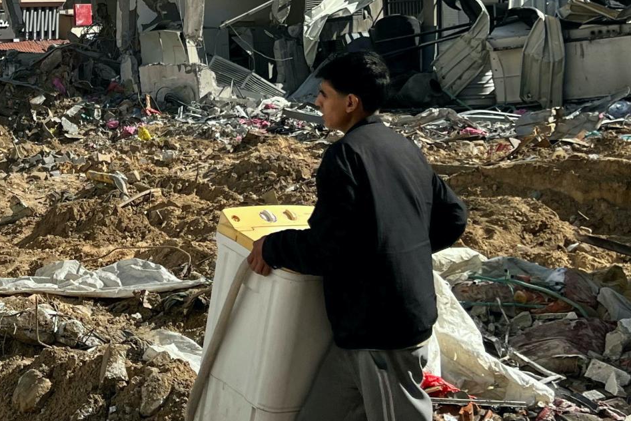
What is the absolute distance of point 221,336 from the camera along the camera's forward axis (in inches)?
129

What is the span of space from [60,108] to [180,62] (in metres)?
2.58

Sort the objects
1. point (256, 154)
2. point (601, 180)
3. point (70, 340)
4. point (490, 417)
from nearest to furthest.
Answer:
point (490, 417), point (70, 340), point (601, 180), point (256, 154)

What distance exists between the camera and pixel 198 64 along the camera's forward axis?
779 inches

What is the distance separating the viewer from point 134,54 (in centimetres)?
2162

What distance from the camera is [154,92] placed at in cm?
2026

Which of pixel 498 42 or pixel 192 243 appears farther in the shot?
pixel 498 42

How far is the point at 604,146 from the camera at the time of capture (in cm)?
1142

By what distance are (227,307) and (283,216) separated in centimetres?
35

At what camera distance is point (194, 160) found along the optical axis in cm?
1343

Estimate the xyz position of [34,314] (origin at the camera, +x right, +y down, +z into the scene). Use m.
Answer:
(-1.49, 0.55, 5.46)

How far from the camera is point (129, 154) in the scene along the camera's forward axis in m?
14.5

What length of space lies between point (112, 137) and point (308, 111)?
3348 mm

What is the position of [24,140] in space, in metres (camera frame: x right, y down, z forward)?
(-5.05, -1.21, 17.74)

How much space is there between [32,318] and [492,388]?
2.51 m

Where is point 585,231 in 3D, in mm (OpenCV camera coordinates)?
(2252, 175, 8436)

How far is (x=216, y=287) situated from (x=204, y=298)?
249 centimetres

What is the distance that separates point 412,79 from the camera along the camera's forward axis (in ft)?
58.0

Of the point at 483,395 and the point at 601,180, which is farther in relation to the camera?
the point at 601,180

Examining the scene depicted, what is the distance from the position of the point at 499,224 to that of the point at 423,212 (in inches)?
218

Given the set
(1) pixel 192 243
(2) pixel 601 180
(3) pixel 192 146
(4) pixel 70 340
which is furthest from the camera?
(3) pixel 192 146

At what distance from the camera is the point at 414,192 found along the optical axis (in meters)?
2.86

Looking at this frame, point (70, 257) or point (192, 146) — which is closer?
point (70, 257)
